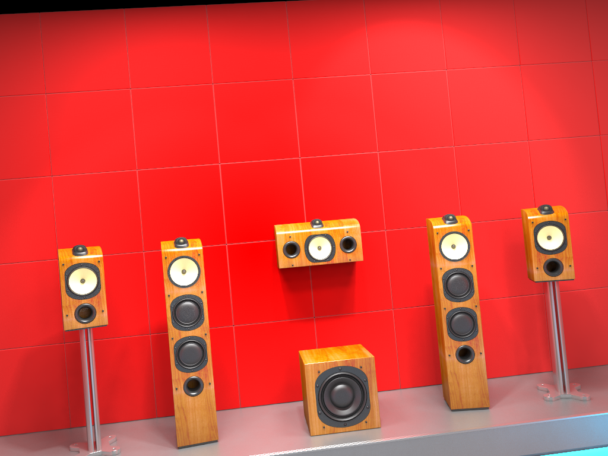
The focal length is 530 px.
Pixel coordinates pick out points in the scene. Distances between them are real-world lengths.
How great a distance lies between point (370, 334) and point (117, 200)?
1.76 meters

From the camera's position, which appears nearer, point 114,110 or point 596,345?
point 114,110

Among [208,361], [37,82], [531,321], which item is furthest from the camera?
[531,321]

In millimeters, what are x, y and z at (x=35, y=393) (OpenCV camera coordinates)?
(-1576, 976, 3096)

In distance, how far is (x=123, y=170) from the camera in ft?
10.5

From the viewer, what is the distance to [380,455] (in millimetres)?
2476

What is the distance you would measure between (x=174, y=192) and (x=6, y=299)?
1.16 m

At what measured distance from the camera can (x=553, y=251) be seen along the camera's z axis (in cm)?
285

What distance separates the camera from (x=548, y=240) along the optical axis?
113 inches

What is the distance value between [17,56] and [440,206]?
9.02 feet

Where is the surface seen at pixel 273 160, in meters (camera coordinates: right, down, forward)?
(-0.19, -0.42, 3.28)

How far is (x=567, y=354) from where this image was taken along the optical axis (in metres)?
3.40

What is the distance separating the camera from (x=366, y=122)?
11.0ft

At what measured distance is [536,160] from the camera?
3.44 metres

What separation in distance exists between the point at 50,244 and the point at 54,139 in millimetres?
632

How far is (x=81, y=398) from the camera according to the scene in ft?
10.2

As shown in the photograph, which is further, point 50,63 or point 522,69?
point 522,69

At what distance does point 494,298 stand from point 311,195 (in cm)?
135

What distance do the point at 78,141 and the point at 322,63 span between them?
1.58 m

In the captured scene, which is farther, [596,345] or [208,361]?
[596,345]

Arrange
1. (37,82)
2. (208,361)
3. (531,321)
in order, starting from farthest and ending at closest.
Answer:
1. (531,321)
2. (37,82)
3. (208,361)

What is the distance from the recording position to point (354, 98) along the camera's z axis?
11.0ft

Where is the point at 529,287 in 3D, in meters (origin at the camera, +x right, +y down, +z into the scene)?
(1.46, 0.38, 3.40)
